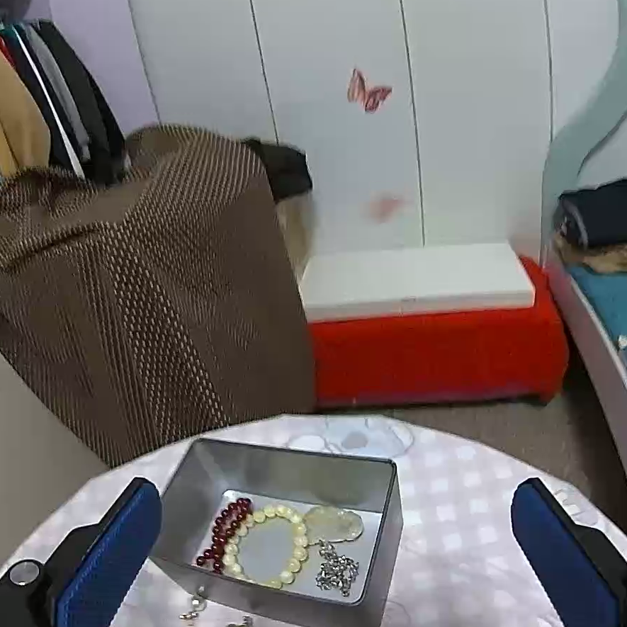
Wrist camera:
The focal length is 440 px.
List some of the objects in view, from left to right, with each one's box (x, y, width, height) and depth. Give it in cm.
- dark red bead bracelet: [195, 497, 57, 76], 30.5 cm
- pale jade bangle: [222, 506, 87, 83], 27.6 cm
- folded black clothing: [242, 138, 71, 65], 102.4 cm

